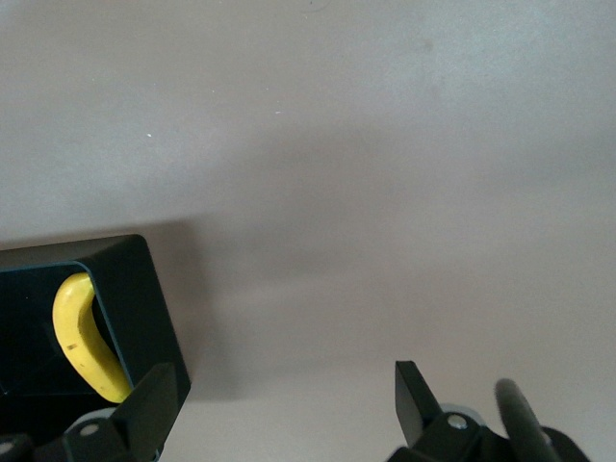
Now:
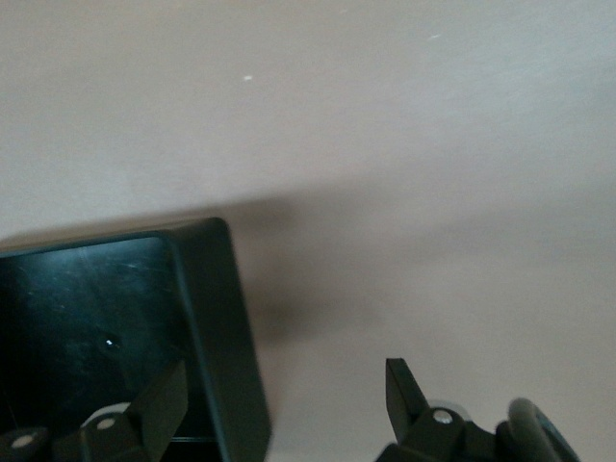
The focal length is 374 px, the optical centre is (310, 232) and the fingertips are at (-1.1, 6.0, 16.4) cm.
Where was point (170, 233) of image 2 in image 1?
[89, 259]
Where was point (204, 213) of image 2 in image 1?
[127, 230]
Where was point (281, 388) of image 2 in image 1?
[197, 334]
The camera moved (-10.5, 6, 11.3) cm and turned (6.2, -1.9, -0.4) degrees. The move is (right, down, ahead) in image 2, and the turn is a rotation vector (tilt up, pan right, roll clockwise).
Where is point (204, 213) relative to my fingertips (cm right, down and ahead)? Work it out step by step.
Match in image 1: (127, 230)
Lens distortion: small
Corrected for the turn = (127, 230) rotated by (-6.2, 1.9, 0.4) degrees = (141, 269)
Disparity in x = 141 - 204 = -63 px
Pixels from centre = 141 - 310 = -169 px
Depth = (focal length * move right - pixels from centre * move ahead) / disparity = (374 * (-10.5) - (-169) * 11.3) / (-63) = (-3927 - (-1909.7)) / (-63) = -2017.3 / (-63) = 32.0 cm
Right of the camera = (x - centre x) * depth / focal length = (204 - 310) * 32.0 / 374 = -9.1 cm
Down from the camera = (y - centre y) * depth / focal length = (213 - 232) * 32.0 / 374 = -1.6 cm
Offset = (right, down, depth) - fingertips = (-9.1, -1.6, 32.0) - (-1.1, 6.0, 16.4) = (-8.0, -7.6, 15.6) cm
Between the fingers? no
